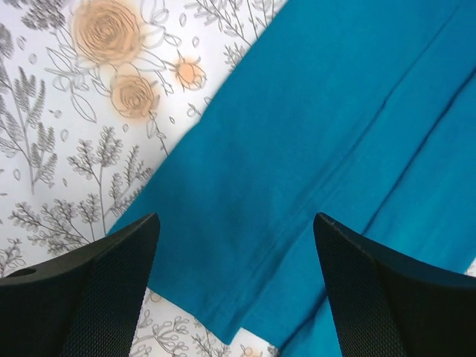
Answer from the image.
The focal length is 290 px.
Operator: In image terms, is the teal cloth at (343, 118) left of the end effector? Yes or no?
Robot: no
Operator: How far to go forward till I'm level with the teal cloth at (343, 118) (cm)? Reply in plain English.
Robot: Measured along the approach axis, the fingertips are short of the teal cloth at (343, 118) by 8.6 cm.
